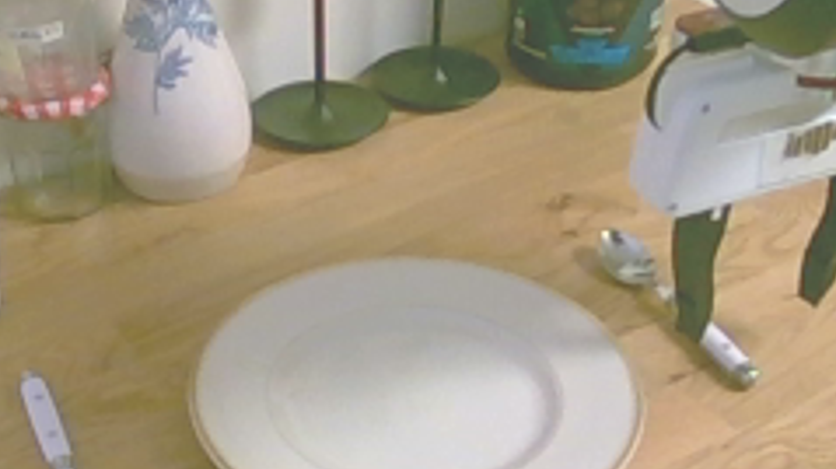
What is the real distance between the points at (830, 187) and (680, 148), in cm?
14.8
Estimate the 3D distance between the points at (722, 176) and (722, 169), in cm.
0.4
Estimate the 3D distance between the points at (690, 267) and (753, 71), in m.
0.12
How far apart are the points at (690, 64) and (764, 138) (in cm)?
6.4
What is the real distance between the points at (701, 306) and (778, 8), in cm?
26.0
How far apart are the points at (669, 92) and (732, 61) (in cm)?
3.8
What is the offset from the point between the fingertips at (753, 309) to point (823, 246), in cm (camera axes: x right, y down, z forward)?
3.7, -3.7, -1.2
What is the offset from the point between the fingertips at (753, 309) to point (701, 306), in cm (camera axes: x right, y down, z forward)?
-4.3, -0.1, -3.9
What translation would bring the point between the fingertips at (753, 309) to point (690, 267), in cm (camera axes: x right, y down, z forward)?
-5.1, -2.3, -4.6
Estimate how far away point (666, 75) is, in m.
0.69
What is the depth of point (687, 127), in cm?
69.4
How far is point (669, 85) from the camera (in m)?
0.69
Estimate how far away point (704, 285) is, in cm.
77.6
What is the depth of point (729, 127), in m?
0.71
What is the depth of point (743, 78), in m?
0.69
